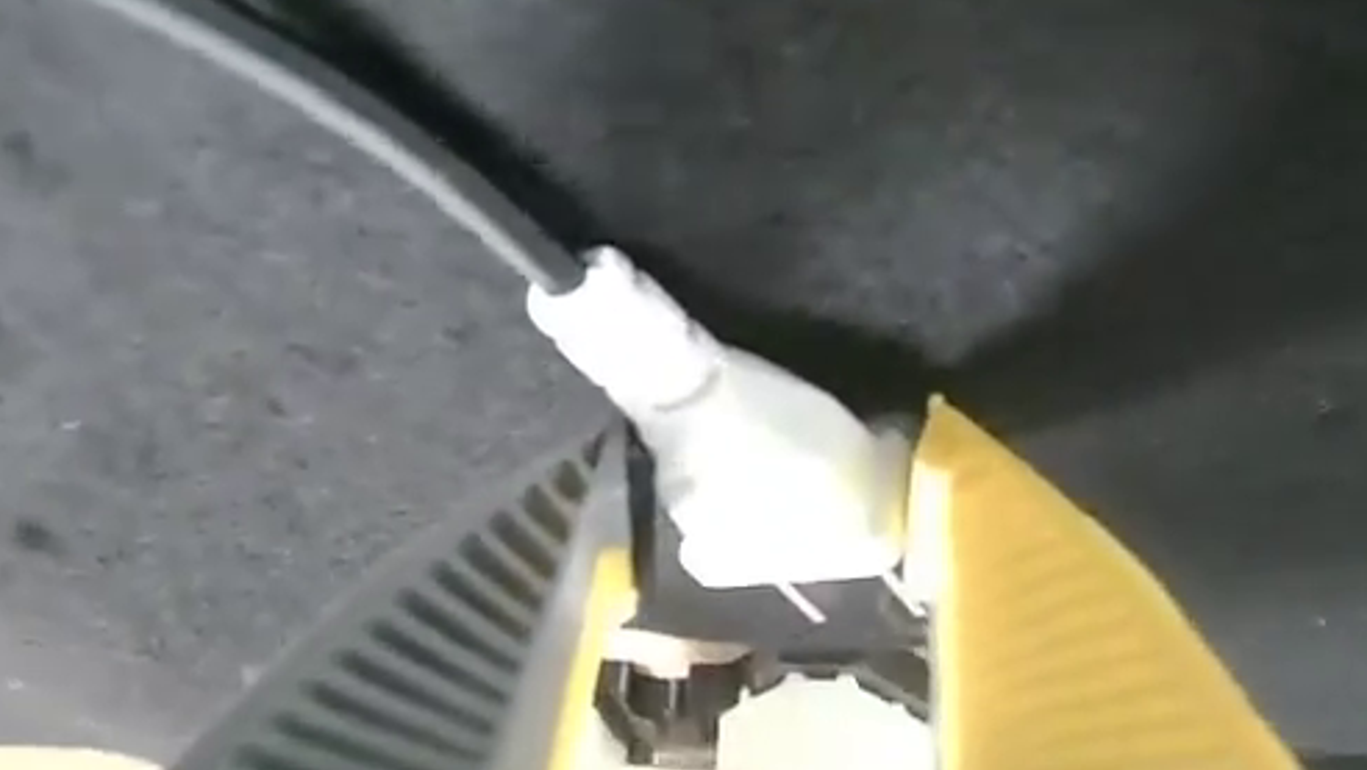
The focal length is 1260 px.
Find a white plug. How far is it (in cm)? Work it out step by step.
Location: (782, 490)
Opposite edges: (567, 357), (891, 569)
Size in pixels = √((891 − 567)² + (569 − 357)²) = 387 px
True size ≈ 3.7 cm
Depth = focal length × true size / size in pixels = 1260 × 3.7 / 387 = 12.0 cm
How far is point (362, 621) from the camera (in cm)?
9.5
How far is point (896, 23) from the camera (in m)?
0.084
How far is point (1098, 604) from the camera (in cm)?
9.6
